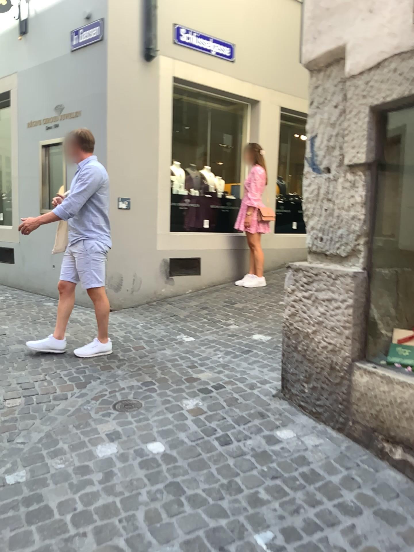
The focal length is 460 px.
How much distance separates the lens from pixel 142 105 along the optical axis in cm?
498

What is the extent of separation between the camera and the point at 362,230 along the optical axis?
233 centimetres

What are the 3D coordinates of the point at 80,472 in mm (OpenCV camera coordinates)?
(-582, 898, 2082)

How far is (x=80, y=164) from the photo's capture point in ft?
10.9

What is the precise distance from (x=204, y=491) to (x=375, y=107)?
193 centimetres

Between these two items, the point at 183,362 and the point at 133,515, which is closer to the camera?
the point at 133,515

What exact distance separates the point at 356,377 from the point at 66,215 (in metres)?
2.26

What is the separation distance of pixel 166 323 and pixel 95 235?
1.39 metres

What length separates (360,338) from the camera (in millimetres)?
2363

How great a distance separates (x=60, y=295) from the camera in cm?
358

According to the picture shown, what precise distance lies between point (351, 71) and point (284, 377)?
5.74 ft

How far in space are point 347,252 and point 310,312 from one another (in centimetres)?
40

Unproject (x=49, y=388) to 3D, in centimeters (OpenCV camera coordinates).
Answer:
(-103, 74, 300)

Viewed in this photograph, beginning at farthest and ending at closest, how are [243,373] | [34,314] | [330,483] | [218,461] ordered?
[34,314] → [243,373] → [218,461] → [330,483]

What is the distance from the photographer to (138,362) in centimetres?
347

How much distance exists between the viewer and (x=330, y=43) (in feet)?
7.95

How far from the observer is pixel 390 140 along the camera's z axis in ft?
7.55

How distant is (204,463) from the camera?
7.07 ft

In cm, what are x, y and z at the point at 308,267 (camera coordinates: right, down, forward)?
(58, -4, 262)

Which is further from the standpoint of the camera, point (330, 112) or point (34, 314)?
point (34, 314)

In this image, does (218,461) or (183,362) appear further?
(183,362)

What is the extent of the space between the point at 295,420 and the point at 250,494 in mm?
673

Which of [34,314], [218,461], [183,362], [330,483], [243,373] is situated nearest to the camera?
[330,483]
